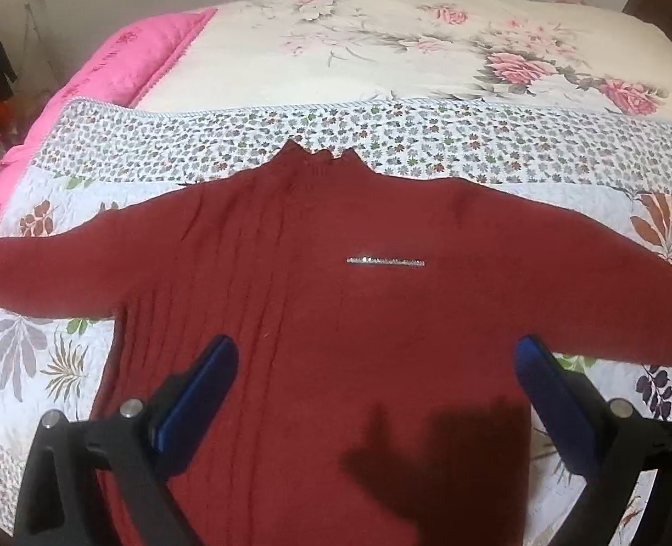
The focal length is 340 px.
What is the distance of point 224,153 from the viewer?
1.378ft

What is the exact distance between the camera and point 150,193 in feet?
1.328

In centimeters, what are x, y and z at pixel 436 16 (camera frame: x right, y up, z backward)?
(21.8, 59.7, -59.2)

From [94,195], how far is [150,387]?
321 millimetres

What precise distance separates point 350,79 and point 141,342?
0.468 m

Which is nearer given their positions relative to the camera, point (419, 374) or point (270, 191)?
point (419, 374)

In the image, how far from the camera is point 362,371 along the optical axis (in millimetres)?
287

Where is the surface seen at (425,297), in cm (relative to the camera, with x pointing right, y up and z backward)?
(8.4, -2.3, -30.9)

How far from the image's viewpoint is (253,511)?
23.4 cm

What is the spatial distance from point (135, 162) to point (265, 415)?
0.421 meters

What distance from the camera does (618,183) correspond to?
293 mm

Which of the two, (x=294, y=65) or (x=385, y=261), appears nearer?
(x=385, y=261)

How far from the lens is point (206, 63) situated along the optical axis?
0.588 metres

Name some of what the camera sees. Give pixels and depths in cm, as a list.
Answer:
- leaf-print quilt (485, 149): 35.3 cm
- pink blanket (117, 56): 55.9 cm

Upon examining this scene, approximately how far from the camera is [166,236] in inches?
14.43

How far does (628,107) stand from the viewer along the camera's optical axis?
1.115ft

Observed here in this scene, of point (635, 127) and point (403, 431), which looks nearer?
point (403, 431)

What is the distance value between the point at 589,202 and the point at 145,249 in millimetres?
521
